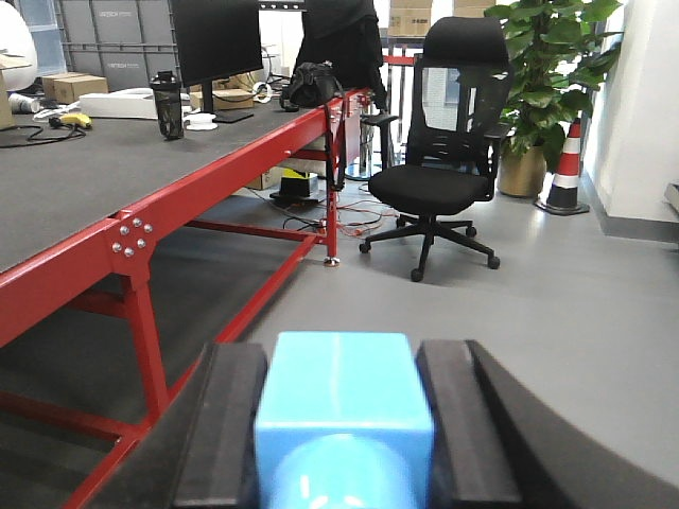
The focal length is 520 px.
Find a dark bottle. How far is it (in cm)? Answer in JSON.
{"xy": [168, 106], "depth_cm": 154.6}
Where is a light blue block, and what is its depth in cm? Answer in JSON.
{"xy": [345, 387], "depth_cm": 9.1}
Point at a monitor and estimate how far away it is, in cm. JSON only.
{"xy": [218, 44], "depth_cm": 178.9}
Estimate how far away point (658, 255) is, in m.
2.489
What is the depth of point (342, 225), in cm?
283.6
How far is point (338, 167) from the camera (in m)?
2.270
